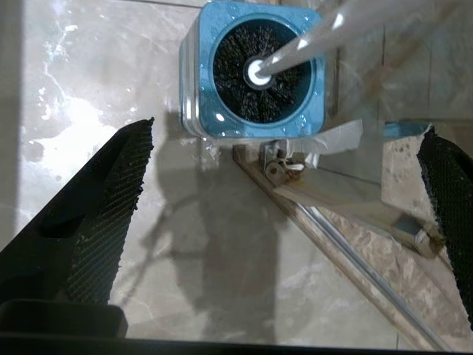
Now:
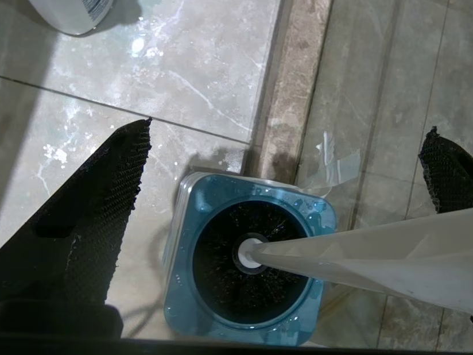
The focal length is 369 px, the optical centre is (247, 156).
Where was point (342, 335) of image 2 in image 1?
[346, 165]
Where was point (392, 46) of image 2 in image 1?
out of view
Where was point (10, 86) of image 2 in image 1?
out of view
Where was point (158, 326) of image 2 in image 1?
[188, 187]
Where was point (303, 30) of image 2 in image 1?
out of view
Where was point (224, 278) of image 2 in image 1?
[242, 91]
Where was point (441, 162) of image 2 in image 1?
on the gripper
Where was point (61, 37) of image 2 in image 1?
out of view
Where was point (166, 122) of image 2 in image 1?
[150, 2]
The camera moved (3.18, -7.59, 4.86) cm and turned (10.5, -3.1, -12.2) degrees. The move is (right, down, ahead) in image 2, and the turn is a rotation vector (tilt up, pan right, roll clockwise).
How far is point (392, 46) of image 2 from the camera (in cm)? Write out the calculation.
Same point in image 1: out of view, so can't triangulate
Depth by eye ≈ 44.5 cm
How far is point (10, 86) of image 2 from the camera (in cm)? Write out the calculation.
Same point in image 1: out of view, so can't triangulate
Depth by eye ≈ 36.3 cm
